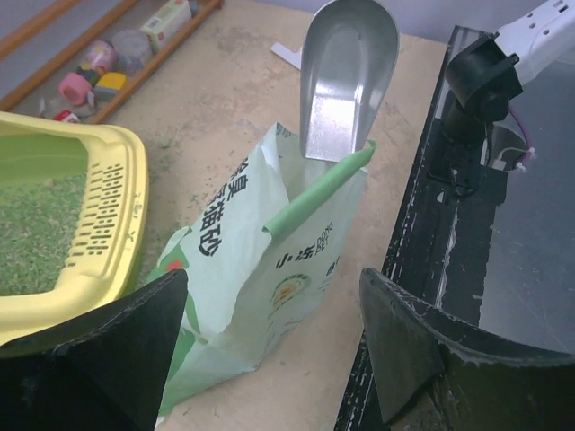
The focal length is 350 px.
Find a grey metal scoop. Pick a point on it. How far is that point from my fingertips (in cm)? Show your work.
Where the fingertips would meet: pixel (272, 277), depth ≈ 14.8 cm
Grey metal scoop: pixel (350, 49), depth ≈ 30.9 cm
Ahead = object depth − fingertip depth = 30.9 − 14.8 = 16.1 cm
Right of the fingertips ≈ 6.0 cm
Down from the fingertips ≈ -17.5 cm
Distance = √(ahead² + right² + down²) = √(16.1² + 6.0² + (-17.5)²) = 24.5 cm
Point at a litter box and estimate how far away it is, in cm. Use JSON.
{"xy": [40, 150], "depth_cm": 48.4}
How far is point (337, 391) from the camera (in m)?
0.382
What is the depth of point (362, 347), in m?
0.404
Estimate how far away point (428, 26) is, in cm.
71.3
